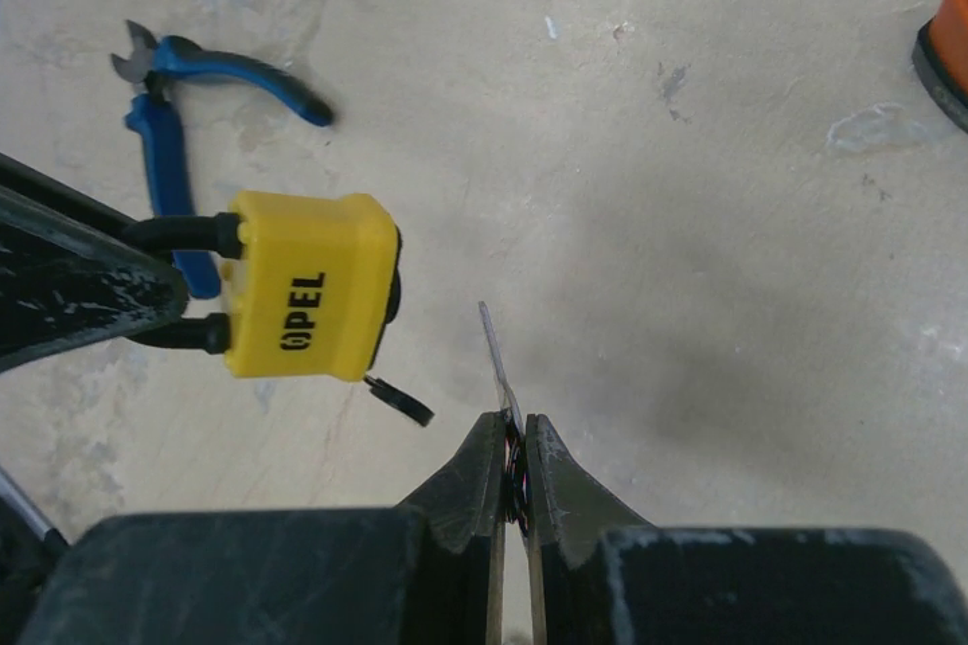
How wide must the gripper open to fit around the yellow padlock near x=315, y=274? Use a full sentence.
The yellow padlock near x=315, y=274 is roughly 3.9 centimetres across.
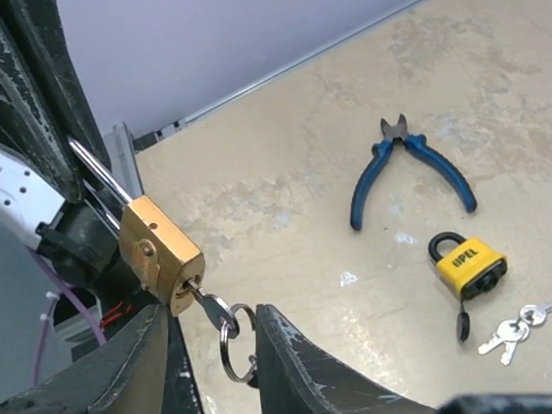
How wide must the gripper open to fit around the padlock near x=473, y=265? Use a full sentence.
The padlock near x=473, y=265 is roughly 4.6 centimetres across.
